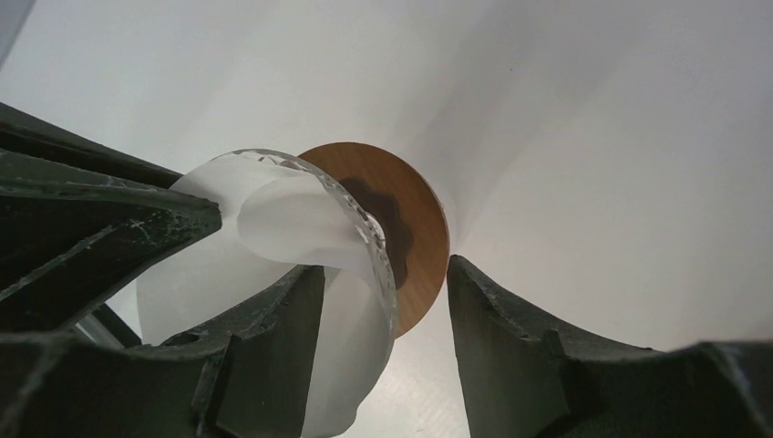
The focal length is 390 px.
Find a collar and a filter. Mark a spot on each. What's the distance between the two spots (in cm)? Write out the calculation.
Collar: at (420, 229), depth ≈ 18.0 cm
Filter: at (274, 220), depth ≈ 13.5 cm
Gap in the image plane ≈ 5.4 cm
Depth gap = 18.0 − 13.5 = 4.5 cm
Distance = √(gap in the image plane² + depth gap²) = √(5.4² + 4.5²) = 7.0 cm
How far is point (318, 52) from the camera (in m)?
0.341
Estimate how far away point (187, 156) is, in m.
0.376
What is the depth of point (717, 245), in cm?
27.7
